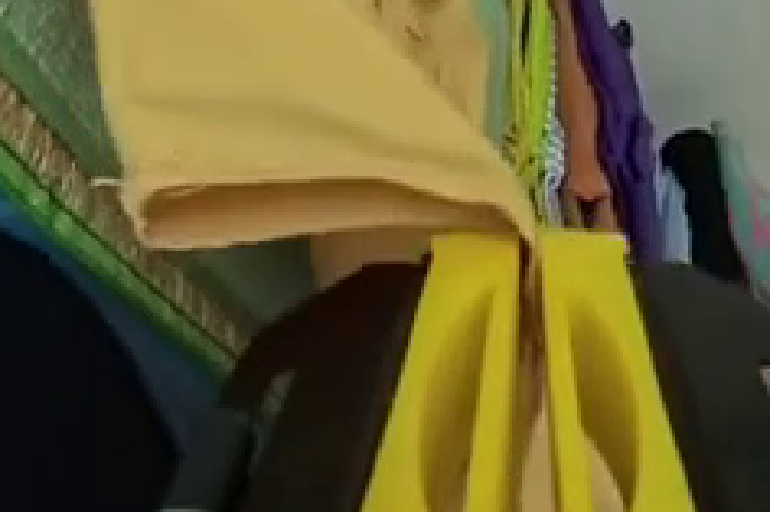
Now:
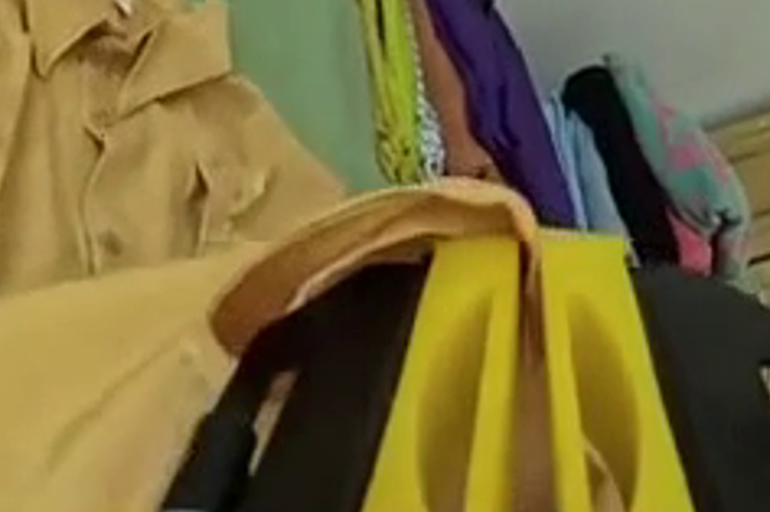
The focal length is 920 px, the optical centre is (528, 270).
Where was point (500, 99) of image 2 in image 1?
[631, 133]
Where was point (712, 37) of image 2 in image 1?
out of view
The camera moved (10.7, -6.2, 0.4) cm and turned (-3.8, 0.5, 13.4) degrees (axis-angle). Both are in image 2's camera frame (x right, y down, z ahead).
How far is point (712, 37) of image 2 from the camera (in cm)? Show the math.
In image 1: out of view, so can't triangulate
Estimated depth ≈ 189.4 cm
